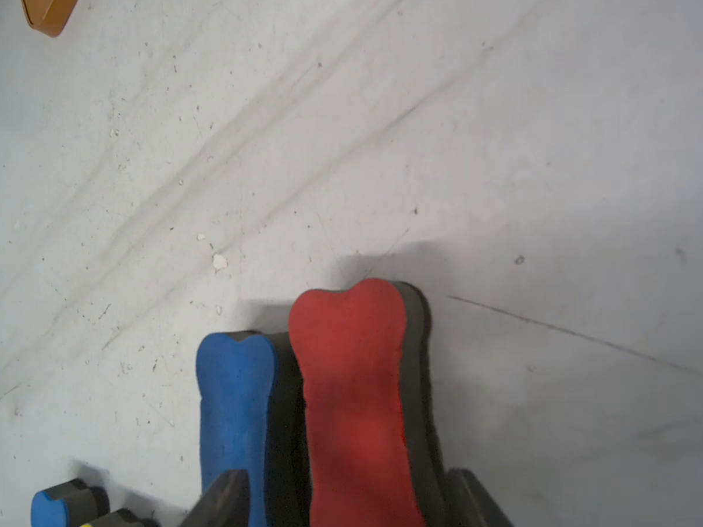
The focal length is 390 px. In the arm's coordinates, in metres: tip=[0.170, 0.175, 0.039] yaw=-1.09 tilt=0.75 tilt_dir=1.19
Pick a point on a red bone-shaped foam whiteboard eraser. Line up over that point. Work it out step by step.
Red bone-shaped foam whiteboard eraser: at (357, 414)
Where the gripper would land: (364, 478)
Gap right in the picture ≈ -0.002 m
Gap up in the picture ≈ 0.016 m
Picture right, in the arm's axes = (cos(yaw), sin(yaw)) = (cos(-1.09), sin(-1.09)) = (0.462, -0.887)
Picture up, in the arm's axes = (-sin(yaw), cos(yaw)) = (0.887, 0.462)
Move = gap right * picture right + gap up * picture up = -0.002 * (0.462, -0.887) + 0.016 * (0.887, 0.462) = (0.013, 0.009) m
New position = tip + move = (0.170, 0.175) + (0.013, 0.009) = (0.183, 0.184) m
Distance to move = sqrt(0.013^2 + 0.009^2) = 0.016 m
Lined up before moving (within 0.02 m)? 0.016 < 0.02, so yes
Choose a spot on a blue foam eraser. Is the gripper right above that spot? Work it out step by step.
Blue foam eraser: at (233, 414)
Where the gripper would land: (364, 478)
Gap right in the picture ≈ -0.050 m
Gap up in the picture ≈ 0.008 m
Picture right, in the arm's axes = (cos(yaw), sin(yaw)) = (cos(-1.09), sin(-1.09)) = (0.462, -0.887)
Picture up, in the arm's axes = (-sin(yaw), cos(yaw)) = (0.887, 0.462)
Move = gap right * picture right + gap up * picture up = -0.050 * (0.462, -0.887) + 0.008 * (0.887, 0.462) = (-0.016, 0.048) m
New position = tip + move = (0.170, 0.175) + (-0.016, 0.048) = (0.154, 0.223) m
Distance to move = sqrt((-0.016)^2 + 0.048^2) = 0.051 m
Lined up (within 0.02 m)? 0.051 >= 0.02, so no
